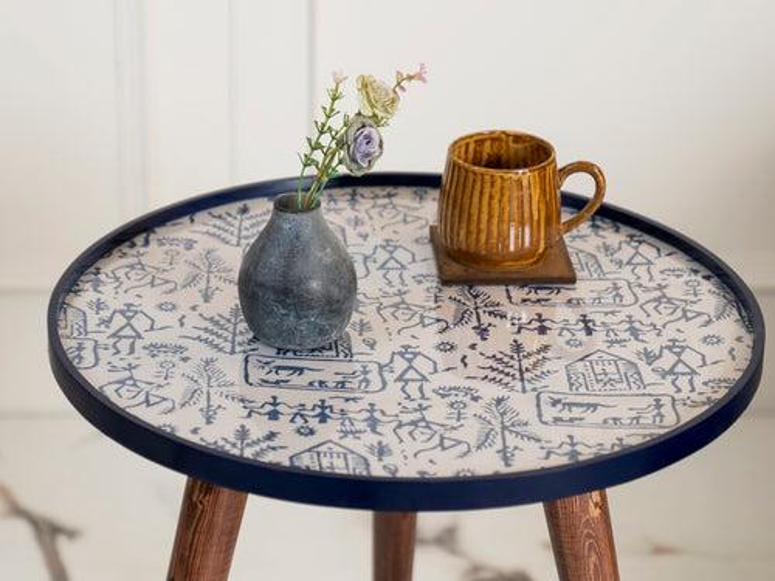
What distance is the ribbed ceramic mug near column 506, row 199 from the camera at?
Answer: Roughly 1.49 meters from the viewpoint.
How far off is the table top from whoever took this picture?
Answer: Close to 1.42 meters.
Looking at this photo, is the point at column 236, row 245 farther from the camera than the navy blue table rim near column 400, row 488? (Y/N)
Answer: Y
